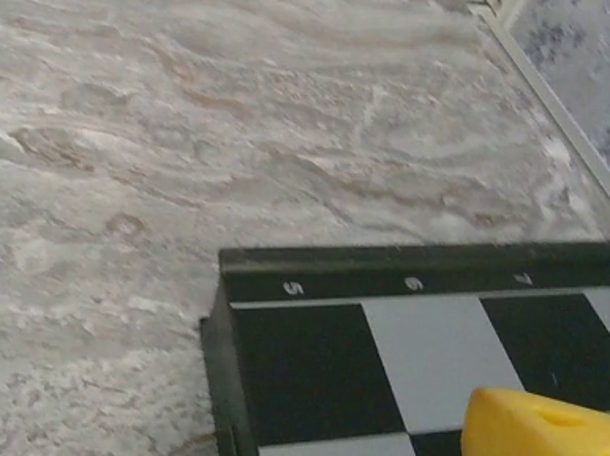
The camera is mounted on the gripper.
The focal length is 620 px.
Where's the black-and-white chessboard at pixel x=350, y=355 relative to the claw, left or right?
Right.
What is the depth gap between the gripper fingertips and the black-and-white chessboard, along the approach direction only?
Approx. 0.07 metres.
